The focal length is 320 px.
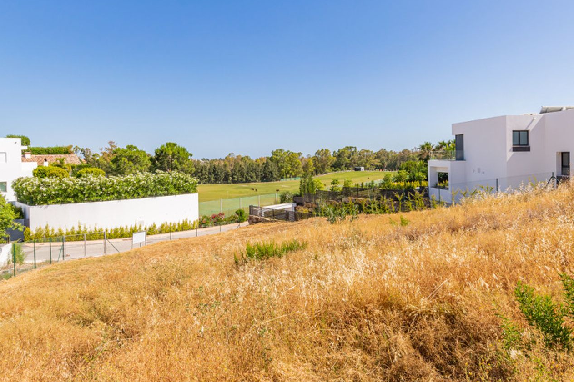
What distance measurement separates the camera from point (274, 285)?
403cm

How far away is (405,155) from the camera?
59.6m

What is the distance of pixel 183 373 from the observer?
105 inches

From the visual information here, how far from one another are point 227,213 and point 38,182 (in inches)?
485

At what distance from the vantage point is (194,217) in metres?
24.3

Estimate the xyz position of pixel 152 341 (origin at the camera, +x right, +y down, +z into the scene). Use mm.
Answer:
(-1240, 1380, 3220)

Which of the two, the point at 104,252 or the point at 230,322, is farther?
the point at 104,252

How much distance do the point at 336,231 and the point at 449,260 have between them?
436 cm

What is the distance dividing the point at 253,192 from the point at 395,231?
36.2m

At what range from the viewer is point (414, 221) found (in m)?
8.09

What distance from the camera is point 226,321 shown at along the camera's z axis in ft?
11.3

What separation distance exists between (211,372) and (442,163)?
23129 mm

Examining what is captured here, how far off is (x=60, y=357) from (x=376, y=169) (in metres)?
61.4

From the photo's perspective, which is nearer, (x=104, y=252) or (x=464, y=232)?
(x=464, y=232)

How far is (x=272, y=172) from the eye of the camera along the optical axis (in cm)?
6068

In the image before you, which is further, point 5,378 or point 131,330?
point 131,330

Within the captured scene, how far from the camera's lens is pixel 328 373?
8.70ft

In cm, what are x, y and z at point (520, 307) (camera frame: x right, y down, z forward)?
(196, 96, 274)

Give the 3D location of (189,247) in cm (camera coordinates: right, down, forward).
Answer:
(-356, 203, 1234)

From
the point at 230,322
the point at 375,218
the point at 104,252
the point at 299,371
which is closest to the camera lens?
the point at 299,371

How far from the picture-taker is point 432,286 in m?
3.43

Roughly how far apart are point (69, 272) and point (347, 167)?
58.3 metres

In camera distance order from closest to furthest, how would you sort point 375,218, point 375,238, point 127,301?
point 127,301, point 375,238, point 375,218
